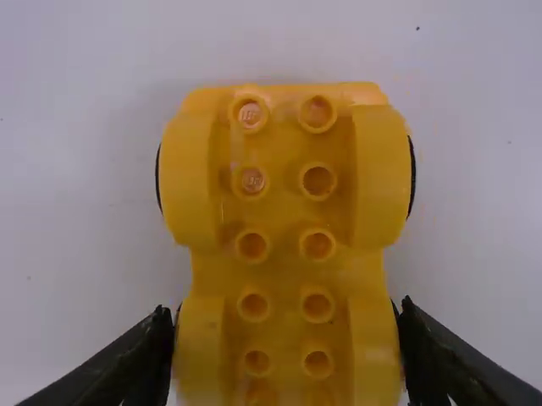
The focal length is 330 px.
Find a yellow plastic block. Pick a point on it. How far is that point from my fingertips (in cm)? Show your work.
Where the fingertips would meet: at (279, 326), depth ≈ 9.5 cm
Yellow plastic block: at (284, 179), depth ≈ 7.9 cm
Forward = object depth - fingertip depth = 7.9 - 9.5 = -1.6 cm
Right of the fingertips ≈ 0.1 cm
Down from the fingertips ≈ -4.1 cm
Total distance = √(forward² + right² + down²) = √((-1.6)² + 0.1² + (-4.1)²) = 4.4 cm
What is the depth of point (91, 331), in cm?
11.9
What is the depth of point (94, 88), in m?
0.100
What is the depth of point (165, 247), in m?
0.111
